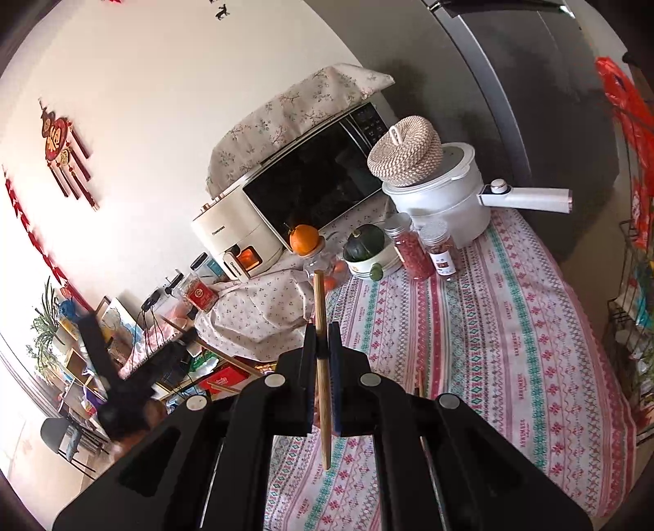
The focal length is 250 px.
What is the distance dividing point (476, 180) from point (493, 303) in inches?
10.07

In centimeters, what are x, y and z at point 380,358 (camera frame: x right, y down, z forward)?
(11.0, 16.8, 44.9)

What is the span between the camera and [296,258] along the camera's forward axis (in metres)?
0.825

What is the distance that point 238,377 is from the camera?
1.153 m

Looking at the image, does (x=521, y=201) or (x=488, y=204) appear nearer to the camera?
(x=521, y=201)

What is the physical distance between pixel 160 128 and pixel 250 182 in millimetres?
644

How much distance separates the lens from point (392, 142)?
1.637 feet

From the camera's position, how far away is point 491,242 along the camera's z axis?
0.464 metres

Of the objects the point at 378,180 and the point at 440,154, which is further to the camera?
the point at 378,180

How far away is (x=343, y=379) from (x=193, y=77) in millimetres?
1198

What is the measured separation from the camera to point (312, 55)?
743 millimetres

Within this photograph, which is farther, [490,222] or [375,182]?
[375,182]

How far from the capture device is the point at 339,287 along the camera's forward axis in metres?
0.700

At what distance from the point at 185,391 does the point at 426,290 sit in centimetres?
132.1

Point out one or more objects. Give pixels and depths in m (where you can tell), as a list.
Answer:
- white wall [164,102]: 0.749 m
- grey refrigerator [531,81]
- cloth-draped microwave [315,179]: 0.690 m

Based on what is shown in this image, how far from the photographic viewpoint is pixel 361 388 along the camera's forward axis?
3.23 inches

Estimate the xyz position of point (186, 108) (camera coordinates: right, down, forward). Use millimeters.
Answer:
(-574, -681, 785)

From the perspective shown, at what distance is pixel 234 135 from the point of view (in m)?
0.584
